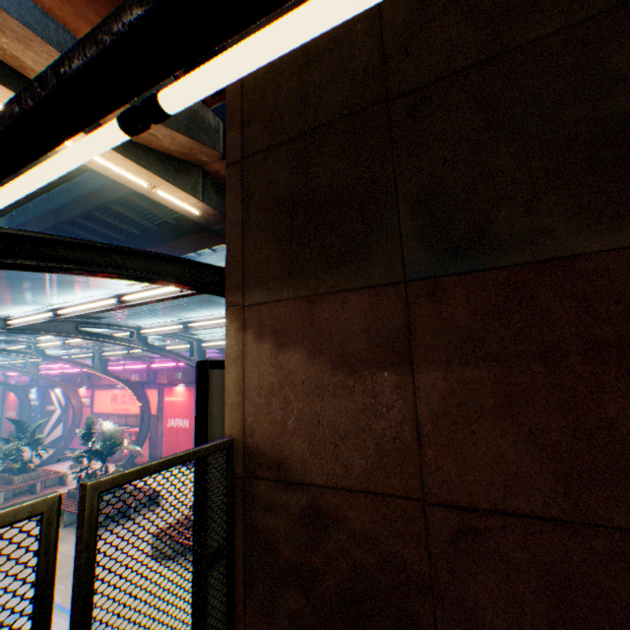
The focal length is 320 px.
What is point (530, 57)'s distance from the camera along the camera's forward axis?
2.13 meters

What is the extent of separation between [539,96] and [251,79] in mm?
2671

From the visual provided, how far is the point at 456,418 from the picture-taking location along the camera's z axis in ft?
6.73

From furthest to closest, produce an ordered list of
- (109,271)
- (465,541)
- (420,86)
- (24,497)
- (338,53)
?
(24,497)
(109,271)
(338,53)
(420,86)
(465,541)

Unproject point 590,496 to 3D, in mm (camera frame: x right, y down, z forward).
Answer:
(1500, 990, 1717)

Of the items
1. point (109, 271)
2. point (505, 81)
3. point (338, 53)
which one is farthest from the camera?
point (109, 271)

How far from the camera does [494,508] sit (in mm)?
1899

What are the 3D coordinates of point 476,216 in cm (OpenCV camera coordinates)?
(111, -68, 215)

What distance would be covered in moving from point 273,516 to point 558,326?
8.08ft

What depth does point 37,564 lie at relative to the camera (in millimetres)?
1476

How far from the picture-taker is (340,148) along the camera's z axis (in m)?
2.71

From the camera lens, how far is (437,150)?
233cm

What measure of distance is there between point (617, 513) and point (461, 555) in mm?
868

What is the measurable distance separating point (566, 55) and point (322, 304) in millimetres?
2299

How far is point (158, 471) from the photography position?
2.05 m

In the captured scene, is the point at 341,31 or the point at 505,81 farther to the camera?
the point at 341,31

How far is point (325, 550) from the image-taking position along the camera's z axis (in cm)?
232

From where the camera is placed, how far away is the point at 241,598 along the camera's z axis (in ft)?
8.45

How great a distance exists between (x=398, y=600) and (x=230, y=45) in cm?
529

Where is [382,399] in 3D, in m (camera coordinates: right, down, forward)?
(0.49, 0.61, 2.28)

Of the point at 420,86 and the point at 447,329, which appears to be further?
the point at 420,86

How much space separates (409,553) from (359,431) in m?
0.81

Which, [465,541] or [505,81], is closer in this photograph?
[465,541]
